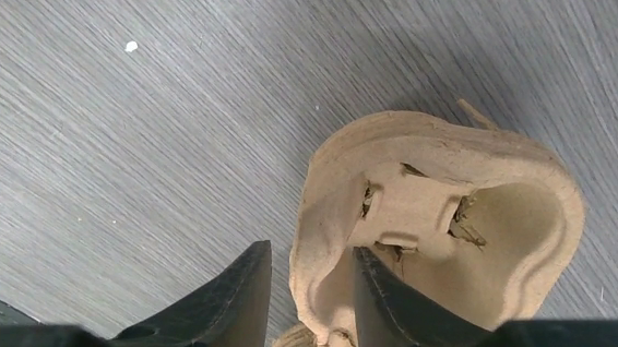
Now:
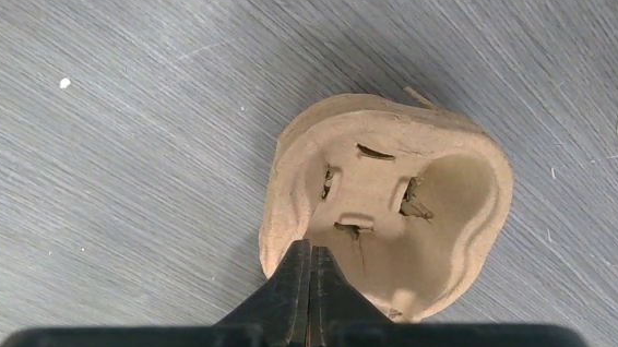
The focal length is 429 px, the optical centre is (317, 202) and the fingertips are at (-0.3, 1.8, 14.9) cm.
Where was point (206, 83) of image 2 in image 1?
[285, 74]
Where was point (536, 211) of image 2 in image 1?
[596, 268]
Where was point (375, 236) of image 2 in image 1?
[419, 257]
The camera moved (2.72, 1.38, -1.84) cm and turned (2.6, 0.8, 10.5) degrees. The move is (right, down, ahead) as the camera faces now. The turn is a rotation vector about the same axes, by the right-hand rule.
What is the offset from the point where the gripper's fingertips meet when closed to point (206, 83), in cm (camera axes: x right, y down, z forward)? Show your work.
Same point in image 1: (285, 74)
Lens distortion: small
With the camera's turn undone = (285, 74) rotated by (-2.6, -0.8, -10.5) degrees = (259, 103)
Shift in x = 259 - 206 = 53 px
Pixels from centre = 259 - 317 = -58 px
Depth = (focal length * move right - pixels from centre * move ahead) / shift = (429 * 2.72 - (-58) * (-1.84)) / 53 = (1166.88 - 106.72) / 53 = 1060.16 / 53 = 20.0 cm
Right of the camera = (x - centre x) * depth / focal length = (206 - 317) * 20.0 / 429 = -5.2 cm
Down from the camera = (y - centre y) * depth / focal length = (83 - 202) * 20.0 / 429 = -5.5 cm
Offset = (right, down, depth) - fingertips = (-5.2, -5.5, 20.0) - (-0.3, 1.8, 14.9) = (-4.9, -7.3, 5.1) cm
Would the fingertips close on that exact spot? no
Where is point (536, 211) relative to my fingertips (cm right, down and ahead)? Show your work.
Same point in image 1: (596, 268)
Lens distortion: small
With the camera's turn undone = (596, 268) rotated by (-2.6, -0.8, -10.5) degrees = (598, 236)
Shift in x = 598 - 536 = 62 px
Pixels from centre = 598 - 317 = 281 px
Depth = (focal length * move right - pixels from centre * move ahead) / shift = (429 * 2.72 - 281 * (-1.84)) / 62 = (1166.88 - (-517.04)) / 62 = 1683.92 / 62 = 27.2 cm
Right of the camera ~ 14.0 cm
Down from the camera ~ 0.6 cm
Offset = (right, down, depth) - fingertips = (14.0, 0.6, 27.2) - (-0.3, 1.8, 14.9) = (14.3, -1.2, 12.3) cm
Would the fingertips close on that exact spot? no
